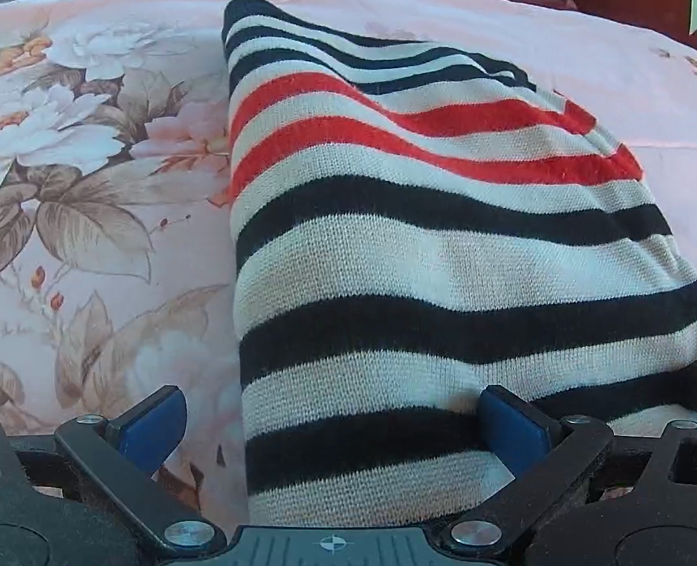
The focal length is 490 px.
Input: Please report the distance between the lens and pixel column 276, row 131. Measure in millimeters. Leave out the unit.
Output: 180
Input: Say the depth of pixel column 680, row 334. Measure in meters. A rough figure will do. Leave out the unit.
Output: 0.17
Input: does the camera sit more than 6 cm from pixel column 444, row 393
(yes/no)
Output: Yes
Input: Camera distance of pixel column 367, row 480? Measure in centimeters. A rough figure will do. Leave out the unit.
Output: 12
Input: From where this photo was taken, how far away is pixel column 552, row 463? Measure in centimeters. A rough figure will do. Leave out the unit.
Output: 8
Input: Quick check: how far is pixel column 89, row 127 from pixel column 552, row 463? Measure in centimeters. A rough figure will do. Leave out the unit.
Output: 28
